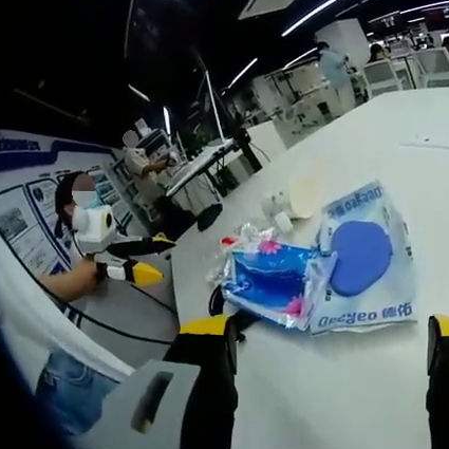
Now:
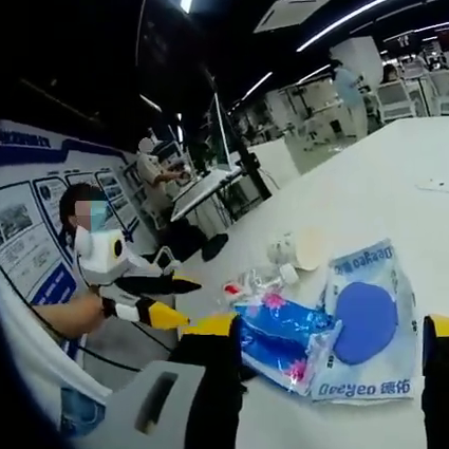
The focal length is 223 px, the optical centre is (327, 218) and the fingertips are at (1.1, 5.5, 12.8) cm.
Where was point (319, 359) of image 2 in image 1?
[317, 289]
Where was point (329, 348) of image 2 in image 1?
[325, 279]
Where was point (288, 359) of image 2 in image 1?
[286, 297]
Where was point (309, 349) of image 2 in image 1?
[306, 276]
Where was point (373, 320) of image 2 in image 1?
[367, 252]
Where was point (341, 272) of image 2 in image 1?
[334, 215]
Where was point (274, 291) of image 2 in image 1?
[269, 238]
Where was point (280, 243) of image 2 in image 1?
[274, 195]
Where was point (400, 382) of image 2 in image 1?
[402, 306]
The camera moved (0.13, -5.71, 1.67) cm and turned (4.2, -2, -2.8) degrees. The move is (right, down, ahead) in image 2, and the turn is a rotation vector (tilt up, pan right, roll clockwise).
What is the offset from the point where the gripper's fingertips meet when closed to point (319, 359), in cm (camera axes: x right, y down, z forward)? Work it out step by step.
In image 1: (317, 289)
Lens distortion: too large to triangulate
Depth ≈ 19.6 cm
Right of the camera ≈ -0.8 cm
Down from the camera ≈ 14.6 cm
Offset = (right, down, depth) − fingertips = (-0.8, 14.6, 19.6) − (1.1, 5.5, 12.8) = (-1.9, 9.1, 6.8) cm
Is that point where the fingertips would close? no
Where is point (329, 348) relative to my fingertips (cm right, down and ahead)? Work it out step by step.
In image 1: (325, 279)
Lens distortion: too large to triangulate
Depth ≈ 20.4 cm
Right of the camera ≈ 0.2 cm
Down from the camera ≈ 13.6 cm
Offset = (right, down, depth) − fingertips = (0.2, 13.6, 20.4) − (1.1, 5.5, 12.8) = (-0.9, 8.1, 7.6) cm
Is that point where the fingertips would close? no
